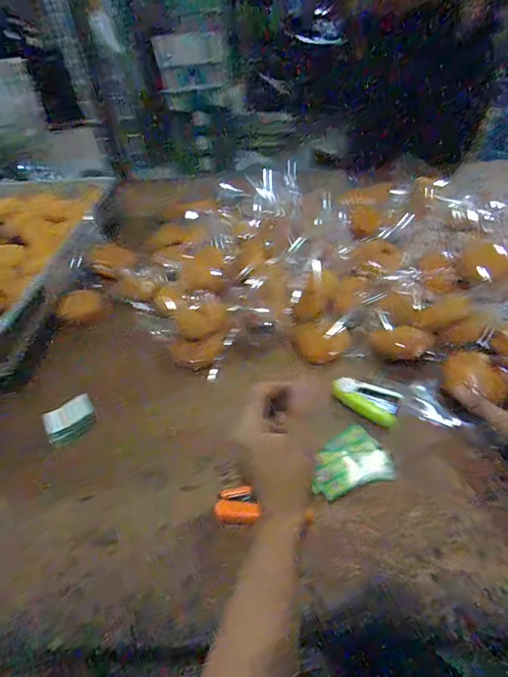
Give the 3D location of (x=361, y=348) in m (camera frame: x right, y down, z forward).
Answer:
(0.159, 0.015, 0.593)

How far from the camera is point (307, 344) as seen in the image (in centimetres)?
61.1

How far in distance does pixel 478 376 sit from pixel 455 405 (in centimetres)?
4.6

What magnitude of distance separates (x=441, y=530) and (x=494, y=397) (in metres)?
0.17

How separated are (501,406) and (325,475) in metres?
0.22

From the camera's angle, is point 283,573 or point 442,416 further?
point 442,416

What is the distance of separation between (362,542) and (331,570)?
45 mm

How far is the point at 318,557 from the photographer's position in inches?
15.50

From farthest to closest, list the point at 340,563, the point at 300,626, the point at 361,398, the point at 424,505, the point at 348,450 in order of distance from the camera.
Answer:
the point at 361,398
the point at 348,450
the point at 424,505
the point at 340,563
the point at 300,626

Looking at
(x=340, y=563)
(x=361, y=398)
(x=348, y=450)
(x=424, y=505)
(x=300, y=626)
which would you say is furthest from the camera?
(x=361, y=398)

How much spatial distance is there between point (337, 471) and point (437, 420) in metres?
0.15

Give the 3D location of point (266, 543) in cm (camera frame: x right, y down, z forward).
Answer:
(1.3, 20.1, 39.2)

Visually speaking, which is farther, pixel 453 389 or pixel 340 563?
pixel 453 389

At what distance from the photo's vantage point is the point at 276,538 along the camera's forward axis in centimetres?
39.8

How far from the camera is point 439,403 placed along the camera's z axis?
51.8 cm

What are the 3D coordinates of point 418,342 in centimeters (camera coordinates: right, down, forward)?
(22.9, 0.5, 55.6)

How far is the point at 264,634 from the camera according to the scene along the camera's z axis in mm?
340

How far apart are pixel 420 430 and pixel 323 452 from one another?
13.5 cm

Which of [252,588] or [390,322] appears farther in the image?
[390,322]

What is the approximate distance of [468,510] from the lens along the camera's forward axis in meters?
0.42

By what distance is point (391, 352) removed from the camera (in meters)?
0.57

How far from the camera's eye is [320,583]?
0.38 metres

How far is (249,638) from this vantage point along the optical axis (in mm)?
335
